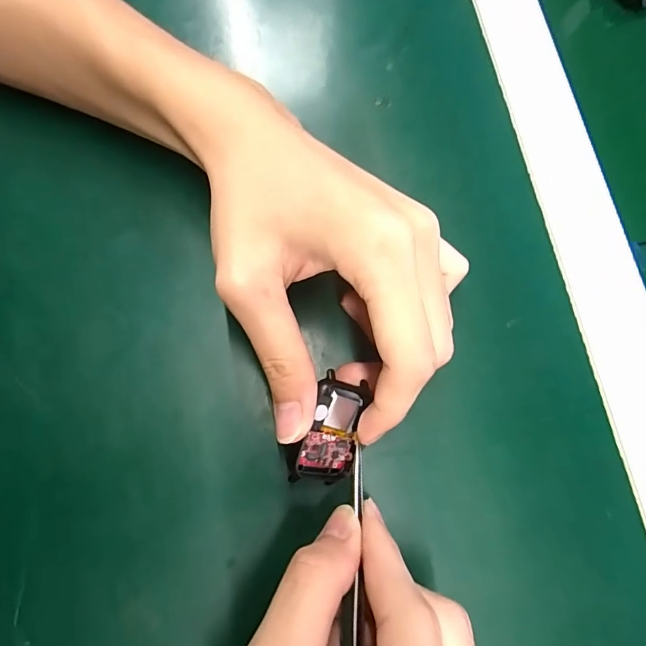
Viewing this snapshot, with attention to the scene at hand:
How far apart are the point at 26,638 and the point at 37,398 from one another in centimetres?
10.0

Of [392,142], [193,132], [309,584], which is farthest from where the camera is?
[392,142]

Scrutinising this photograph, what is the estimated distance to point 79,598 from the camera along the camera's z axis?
0.183 meters

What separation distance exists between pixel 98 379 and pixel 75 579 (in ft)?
0.286

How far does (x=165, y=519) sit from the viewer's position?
194 millimetres

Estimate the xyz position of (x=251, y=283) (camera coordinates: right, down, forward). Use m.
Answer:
(-0.027, -0.015, 0.166)

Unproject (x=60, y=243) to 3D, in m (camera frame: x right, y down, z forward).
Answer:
(-0.139, -0.042, 0.226)

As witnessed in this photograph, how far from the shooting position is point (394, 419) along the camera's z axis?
0.179 metres

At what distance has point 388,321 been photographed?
0.161m

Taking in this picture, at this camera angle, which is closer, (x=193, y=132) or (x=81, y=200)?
(x=193, y=132)

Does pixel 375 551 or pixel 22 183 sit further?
pixel 22 183

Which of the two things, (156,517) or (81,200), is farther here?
(81,200)

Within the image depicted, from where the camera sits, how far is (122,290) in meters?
0.218

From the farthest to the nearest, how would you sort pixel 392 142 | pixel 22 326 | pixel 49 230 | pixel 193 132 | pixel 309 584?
pixel 392 142
pixel 49 230
pixel 22 326
pixel 193 132
pixel 309 584

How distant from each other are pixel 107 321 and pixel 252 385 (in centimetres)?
7.9

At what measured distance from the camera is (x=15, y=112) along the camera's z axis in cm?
23.8

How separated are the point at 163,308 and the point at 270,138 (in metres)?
0.097

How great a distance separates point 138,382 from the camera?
0.203 meters

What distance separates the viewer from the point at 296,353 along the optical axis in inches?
6.82

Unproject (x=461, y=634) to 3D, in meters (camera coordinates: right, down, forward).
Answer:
(0.046, 0.104, 0.147)

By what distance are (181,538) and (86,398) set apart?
0.077 m

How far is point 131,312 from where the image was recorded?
215mm

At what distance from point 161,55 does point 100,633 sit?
252mm
